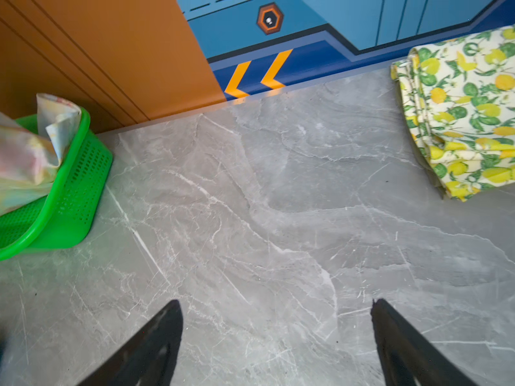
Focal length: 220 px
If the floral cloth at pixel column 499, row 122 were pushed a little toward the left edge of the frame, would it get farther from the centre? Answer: no
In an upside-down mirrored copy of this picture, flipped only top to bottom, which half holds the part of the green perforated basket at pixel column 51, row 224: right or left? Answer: left
